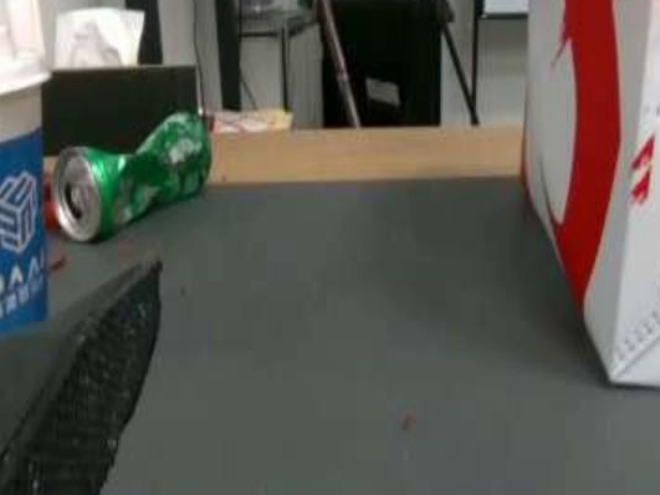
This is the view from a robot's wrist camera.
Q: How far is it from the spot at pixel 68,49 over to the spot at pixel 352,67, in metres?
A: 2.031
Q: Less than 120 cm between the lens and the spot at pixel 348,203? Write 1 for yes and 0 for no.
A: 1
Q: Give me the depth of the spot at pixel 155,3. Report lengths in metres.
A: 0.980
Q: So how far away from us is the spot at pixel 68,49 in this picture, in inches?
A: 30.9
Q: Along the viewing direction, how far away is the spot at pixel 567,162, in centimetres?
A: 32.1
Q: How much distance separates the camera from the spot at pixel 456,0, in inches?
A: 99.7
